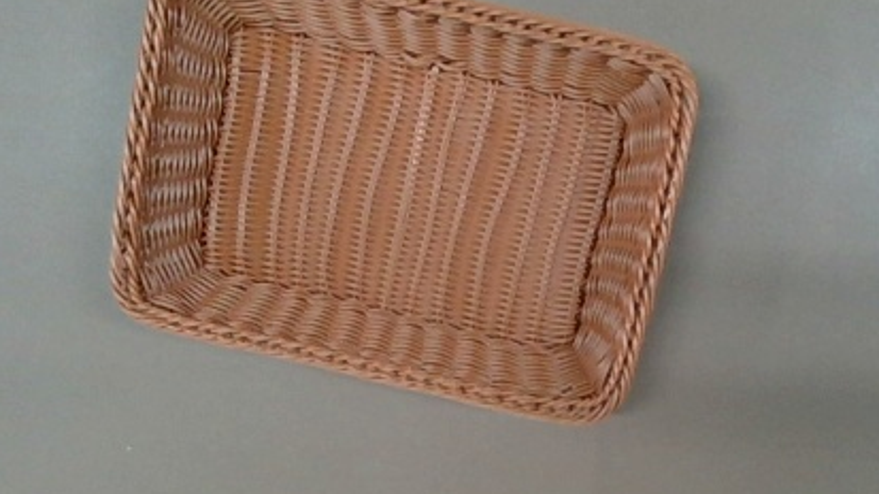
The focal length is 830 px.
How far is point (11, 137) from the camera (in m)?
0.569
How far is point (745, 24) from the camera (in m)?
0.559
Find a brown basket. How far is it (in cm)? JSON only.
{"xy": [392, 182], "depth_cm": 57.2}
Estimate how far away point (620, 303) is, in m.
0.539
